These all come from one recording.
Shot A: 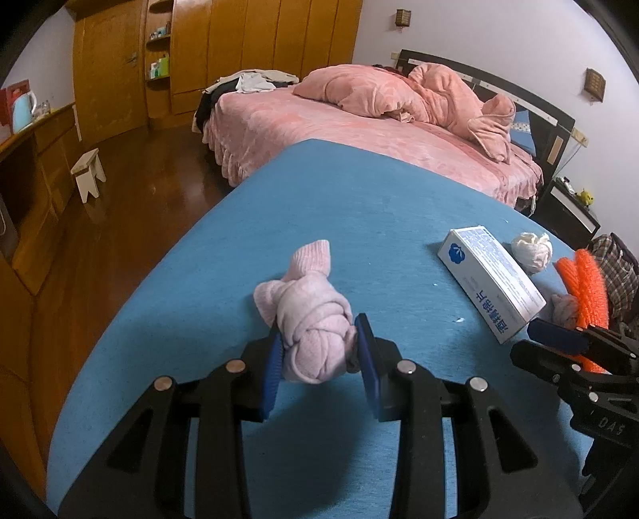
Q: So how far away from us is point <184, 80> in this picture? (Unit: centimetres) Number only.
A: 172.3
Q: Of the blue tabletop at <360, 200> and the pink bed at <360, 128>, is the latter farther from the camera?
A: Yes
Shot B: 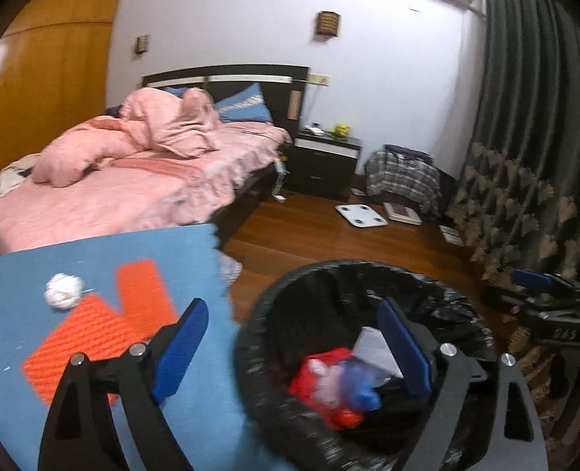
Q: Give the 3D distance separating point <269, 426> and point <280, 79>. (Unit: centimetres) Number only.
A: 217.7
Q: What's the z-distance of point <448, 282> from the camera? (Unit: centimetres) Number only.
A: 114.5
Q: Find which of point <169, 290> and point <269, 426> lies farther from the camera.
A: point <169, 290>
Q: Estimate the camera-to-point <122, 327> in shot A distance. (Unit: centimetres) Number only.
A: 12.2
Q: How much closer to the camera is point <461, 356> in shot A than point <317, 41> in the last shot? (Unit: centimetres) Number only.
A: 138.7
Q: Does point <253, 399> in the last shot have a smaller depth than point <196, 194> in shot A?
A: Yes
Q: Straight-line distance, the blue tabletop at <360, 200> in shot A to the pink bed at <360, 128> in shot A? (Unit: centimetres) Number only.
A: 48.9
